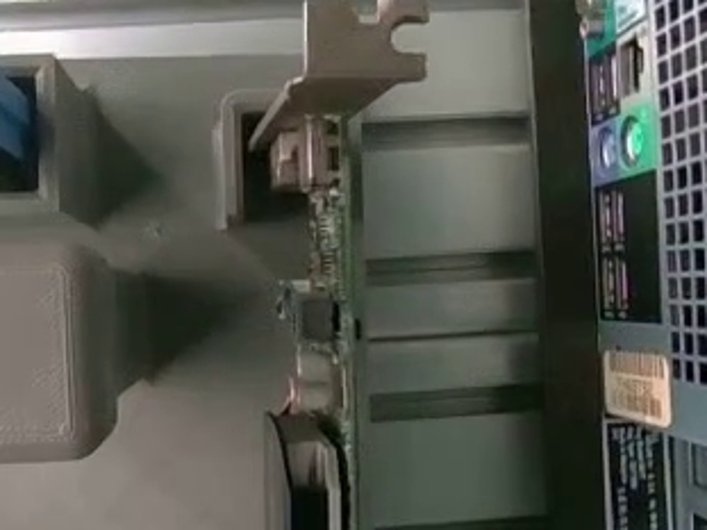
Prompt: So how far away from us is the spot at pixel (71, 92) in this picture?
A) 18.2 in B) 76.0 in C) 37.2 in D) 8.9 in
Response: D)

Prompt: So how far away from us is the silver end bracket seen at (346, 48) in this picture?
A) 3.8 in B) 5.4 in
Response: B)

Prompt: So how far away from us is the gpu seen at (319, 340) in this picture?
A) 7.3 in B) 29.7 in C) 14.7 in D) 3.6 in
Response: A)

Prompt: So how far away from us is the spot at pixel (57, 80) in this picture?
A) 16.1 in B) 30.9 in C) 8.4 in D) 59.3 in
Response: C)

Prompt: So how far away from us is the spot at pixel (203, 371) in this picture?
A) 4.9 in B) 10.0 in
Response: B)

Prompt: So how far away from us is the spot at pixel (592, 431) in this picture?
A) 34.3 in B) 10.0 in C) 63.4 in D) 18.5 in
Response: B)

